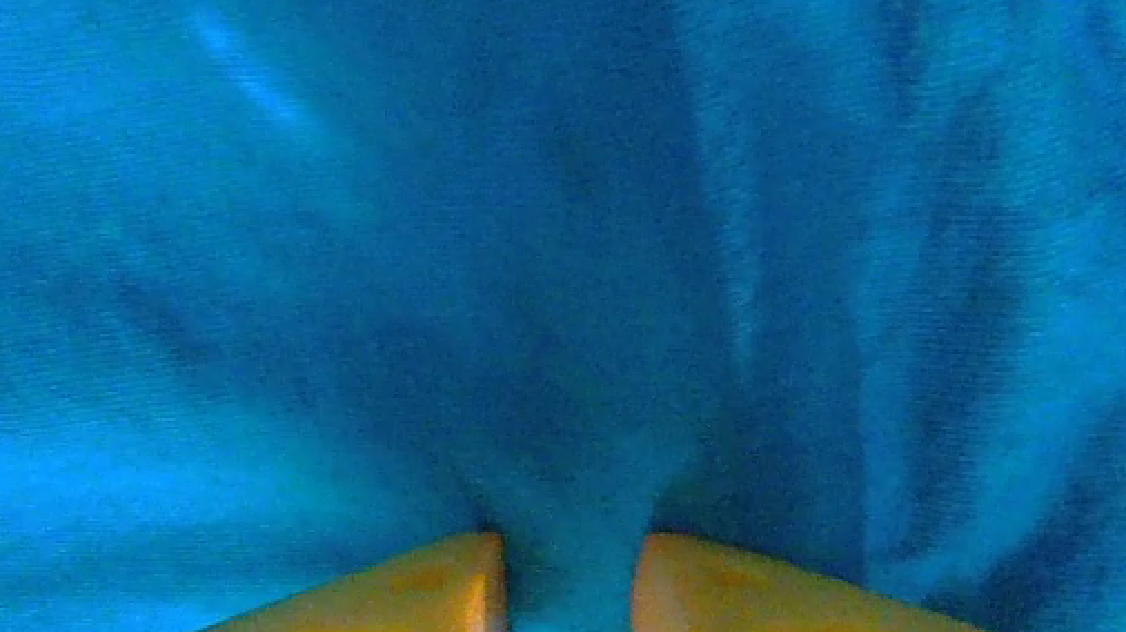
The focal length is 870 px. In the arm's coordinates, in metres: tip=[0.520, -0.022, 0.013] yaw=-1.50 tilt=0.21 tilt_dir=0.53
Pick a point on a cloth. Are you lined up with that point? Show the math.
Cloth: pixel (570, 132)
Spot straight below the gripper: (579, 575)
Error right in the picture: about -0.001 m
Error up in the picture: about 0.047 m
Picture right, in the arm's axes = (cos(yaw), sin(yaw)) = (cos(-1.50), sin(-1.50)) = (0.071, -0.997)
Picture up, in the arm's axes = (-sin(yaw), cos(yaw)) = (0.997, 0.071)
Move = error right * picture right + error up * picture up = -0.001 * (0.071, -0.997) + 0.047 * (0.997, 0.071) = (0.047, 0.004) m
Goal = tip + move = (0.520, -0.022) + (0.047, 0.004) = (0.567, -0.018) m
Length of the move = sqrt(0.047^2 + 0.004^2) = 0.047 m
Lined up (within 0.02 m)? 0.047 >= 0.02, so no
